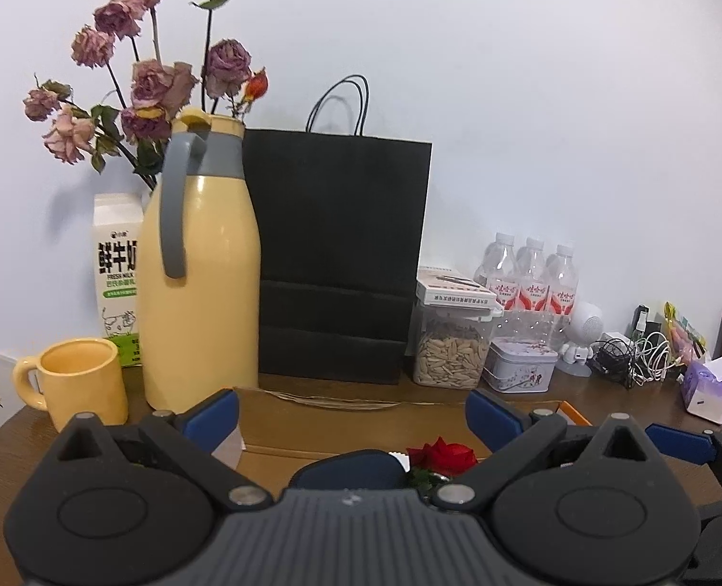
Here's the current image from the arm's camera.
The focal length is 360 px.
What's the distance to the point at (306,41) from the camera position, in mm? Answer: 470
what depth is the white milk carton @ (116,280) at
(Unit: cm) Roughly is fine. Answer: 37
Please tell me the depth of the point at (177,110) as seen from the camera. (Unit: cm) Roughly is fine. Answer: 33
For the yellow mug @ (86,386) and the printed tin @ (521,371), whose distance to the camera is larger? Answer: printed tin
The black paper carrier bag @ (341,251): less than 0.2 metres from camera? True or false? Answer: false
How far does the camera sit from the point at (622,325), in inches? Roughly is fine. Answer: 25
